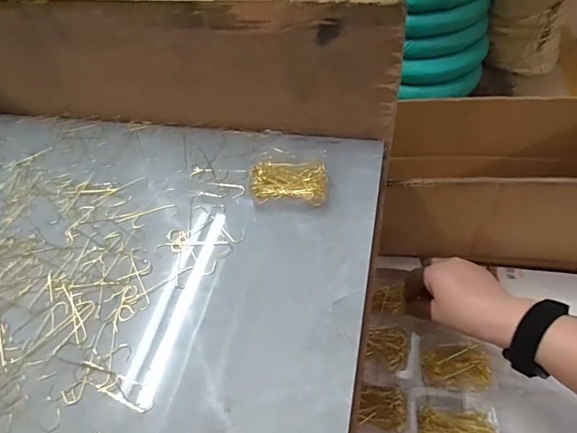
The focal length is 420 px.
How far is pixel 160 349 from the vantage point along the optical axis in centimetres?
32.1

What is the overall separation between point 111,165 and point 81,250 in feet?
0.369

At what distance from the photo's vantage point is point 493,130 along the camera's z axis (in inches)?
41.91

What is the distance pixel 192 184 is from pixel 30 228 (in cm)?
16.2

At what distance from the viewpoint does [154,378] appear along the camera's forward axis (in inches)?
12.03

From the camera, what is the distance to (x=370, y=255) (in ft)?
1.154

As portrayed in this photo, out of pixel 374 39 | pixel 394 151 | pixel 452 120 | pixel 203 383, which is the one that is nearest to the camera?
pixel 203 383

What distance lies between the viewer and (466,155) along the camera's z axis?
3.794ft

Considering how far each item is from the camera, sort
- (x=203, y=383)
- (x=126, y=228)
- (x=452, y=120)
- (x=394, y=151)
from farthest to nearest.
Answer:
(x=394, y=151), (x=452, y=120), (x=126, y=228), (x=203, y=383)

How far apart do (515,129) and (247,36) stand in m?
0.891

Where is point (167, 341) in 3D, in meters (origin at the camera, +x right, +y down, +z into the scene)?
(-0.093, 0.096, 0.326)

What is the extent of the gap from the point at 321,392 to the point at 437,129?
39.43 inches

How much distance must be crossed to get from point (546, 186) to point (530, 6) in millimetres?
1298

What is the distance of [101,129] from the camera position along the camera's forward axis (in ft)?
1.640

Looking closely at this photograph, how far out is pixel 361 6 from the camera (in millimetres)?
337

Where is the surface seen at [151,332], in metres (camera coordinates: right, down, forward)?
(-0.108, 0.091, 0.332)

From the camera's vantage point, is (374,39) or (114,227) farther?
(114,227)

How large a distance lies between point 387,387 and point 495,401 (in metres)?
0.116

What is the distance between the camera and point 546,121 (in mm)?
991

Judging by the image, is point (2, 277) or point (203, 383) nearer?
point (203, 383)

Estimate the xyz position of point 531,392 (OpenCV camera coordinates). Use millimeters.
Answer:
(266, 193, 461)

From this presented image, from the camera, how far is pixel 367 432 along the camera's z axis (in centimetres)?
44.7

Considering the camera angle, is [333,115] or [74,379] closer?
[74,379]
